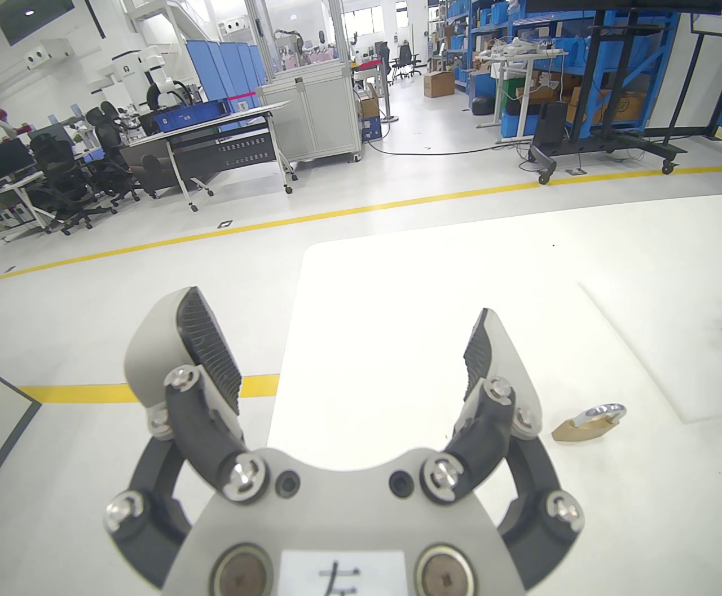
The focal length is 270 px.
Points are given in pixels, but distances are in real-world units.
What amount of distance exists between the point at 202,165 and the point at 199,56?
4.334 meters

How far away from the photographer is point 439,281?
403 mm

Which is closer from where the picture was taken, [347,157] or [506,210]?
[506,210]

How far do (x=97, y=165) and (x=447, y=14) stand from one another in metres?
7.076

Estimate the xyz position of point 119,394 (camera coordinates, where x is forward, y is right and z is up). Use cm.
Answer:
(125.8, -112.9, -46.6)

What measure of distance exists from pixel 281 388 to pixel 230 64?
7.850m

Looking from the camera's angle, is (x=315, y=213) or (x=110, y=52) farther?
(x=110, y=52)

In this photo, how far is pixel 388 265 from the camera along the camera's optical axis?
1.466ft

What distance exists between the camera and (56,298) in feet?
6.780

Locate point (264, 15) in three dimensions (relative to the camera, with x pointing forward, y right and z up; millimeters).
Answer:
(2398, -830, 2722)

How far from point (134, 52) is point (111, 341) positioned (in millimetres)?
3707

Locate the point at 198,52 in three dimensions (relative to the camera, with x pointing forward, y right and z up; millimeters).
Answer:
(5041, -3058, 4941)

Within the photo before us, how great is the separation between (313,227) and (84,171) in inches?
152.15

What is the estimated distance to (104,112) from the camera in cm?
311.0

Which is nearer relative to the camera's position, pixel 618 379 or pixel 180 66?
pixel 618 379

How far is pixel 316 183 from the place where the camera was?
9.068 ft

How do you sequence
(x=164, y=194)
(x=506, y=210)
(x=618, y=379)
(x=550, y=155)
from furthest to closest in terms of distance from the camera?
(x=164, y=194) → (x=550, y=155) → (x=506, y=210) → (x=618, y=379)

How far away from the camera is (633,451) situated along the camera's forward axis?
0.220 m

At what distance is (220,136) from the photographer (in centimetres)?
266.5

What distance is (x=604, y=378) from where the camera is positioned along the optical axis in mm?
268

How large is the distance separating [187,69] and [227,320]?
668.3cm

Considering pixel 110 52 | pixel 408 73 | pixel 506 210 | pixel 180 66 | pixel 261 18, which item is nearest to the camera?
pixel 506 210

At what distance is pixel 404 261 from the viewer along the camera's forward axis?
447 millimetres
